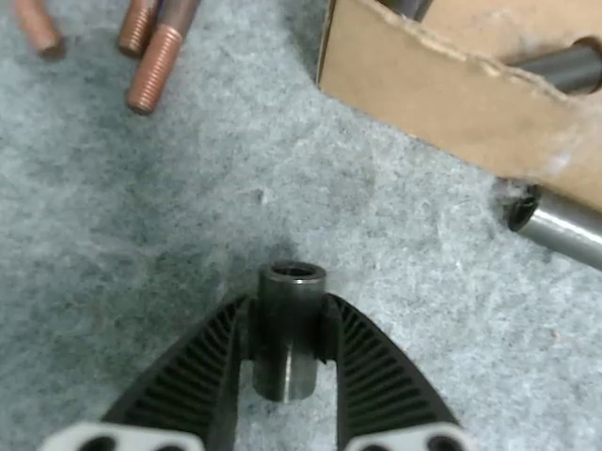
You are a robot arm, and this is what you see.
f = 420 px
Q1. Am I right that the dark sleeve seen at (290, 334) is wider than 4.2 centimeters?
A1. nope

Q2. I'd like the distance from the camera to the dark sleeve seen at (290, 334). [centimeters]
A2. 11.1 centimeters

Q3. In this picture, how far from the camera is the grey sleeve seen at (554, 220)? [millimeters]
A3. 142 millimeters

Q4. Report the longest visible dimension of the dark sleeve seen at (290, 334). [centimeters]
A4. 3.8 centimeters

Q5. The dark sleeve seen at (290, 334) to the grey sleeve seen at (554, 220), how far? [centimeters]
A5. 9.7 centimeters

